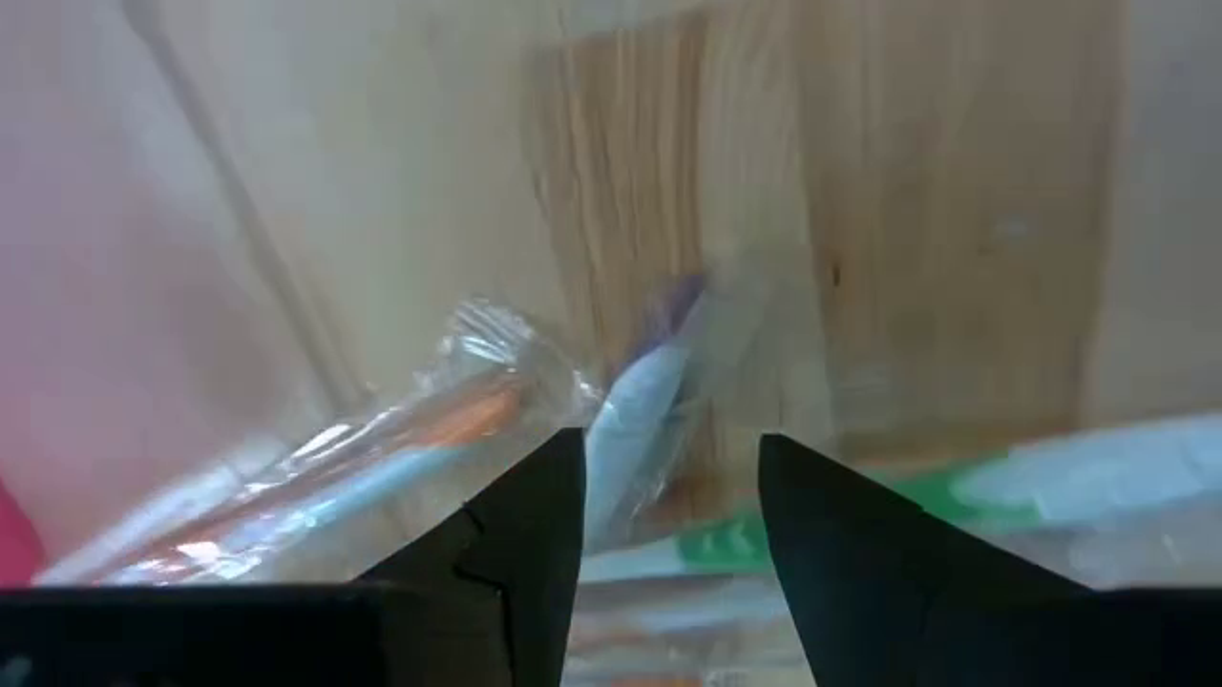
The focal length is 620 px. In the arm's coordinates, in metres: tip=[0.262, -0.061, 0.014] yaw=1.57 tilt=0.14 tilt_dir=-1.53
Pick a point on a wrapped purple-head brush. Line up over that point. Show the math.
Wrapped purple-head brush: at (640, 390)
Going straight down, the gripper lands at: (677, 428)
Error right in the image ~ -0.007 m
Error up in the image ~ 0.008 m
Image right, in the arm's axes = (cos(yaw), sin(yaw)) = (cos(1.57), sin(1.57)) = (0.001, 1.000)
Image up, in the arm's axes = (-sin(yaw), cos(yaw)) = (-1.000, 0.001)
Move = error right * image right + error up * image up = -0.007 * (0.001, 1.000) + 0.008 * (-1.000, 0.001) = (-0.008, -0.007) m
New position = tip + move = (0.262, -0.061) + (-0.008, -0.007) = (0.254, -0.068) m
Length of the move = sqrt((-0.008)**2 + (-0.007)**2) = 0.011 m
Lined up before the move (within 0.02 m)? 0.011 < 0.02, so yes
